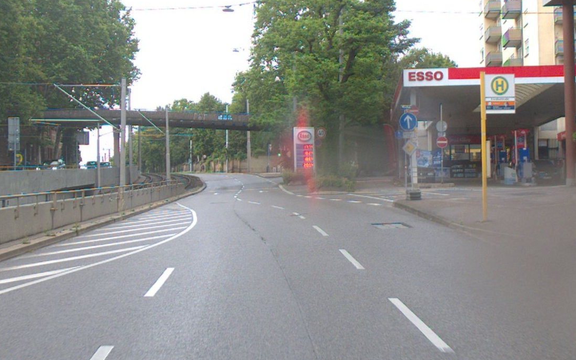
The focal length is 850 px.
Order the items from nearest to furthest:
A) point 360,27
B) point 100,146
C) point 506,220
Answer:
point 506,220, point 360,27, point 100,146

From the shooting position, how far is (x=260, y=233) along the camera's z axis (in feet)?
64.6

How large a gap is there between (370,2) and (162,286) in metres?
38.2

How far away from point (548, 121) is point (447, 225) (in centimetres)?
5870

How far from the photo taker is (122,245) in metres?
17.2

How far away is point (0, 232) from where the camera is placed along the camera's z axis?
16181 millimetres

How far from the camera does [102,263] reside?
13.9 m

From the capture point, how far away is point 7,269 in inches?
517

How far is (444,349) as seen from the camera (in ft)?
24.4

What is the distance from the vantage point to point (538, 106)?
62.6 m

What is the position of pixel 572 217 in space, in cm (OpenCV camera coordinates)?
(633, 80, 1895)

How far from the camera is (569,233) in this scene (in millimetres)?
16659

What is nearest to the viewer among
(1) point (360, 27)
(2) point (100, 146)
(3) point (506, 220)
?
(3) point (506, 220)

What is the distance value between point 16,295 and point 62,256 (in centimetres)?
499

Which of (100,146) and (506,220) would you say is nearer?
(506,220)

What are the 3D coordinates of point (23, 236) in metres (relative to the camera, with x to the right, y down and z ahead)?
(-5.57, 1.13, 17.90)

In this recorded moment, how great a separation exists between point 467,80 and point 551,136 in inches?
1207

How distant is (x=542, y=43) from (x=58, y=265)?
68571mm

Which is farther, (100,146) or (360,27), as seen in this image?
(100,146)

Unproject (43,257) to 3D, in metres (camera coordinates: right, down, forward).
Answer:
(-4.33, 1.30, 15.09)

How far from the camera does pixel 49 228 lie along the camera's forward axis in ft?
62.0

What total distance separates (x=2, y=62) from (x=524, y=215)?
2166 inches
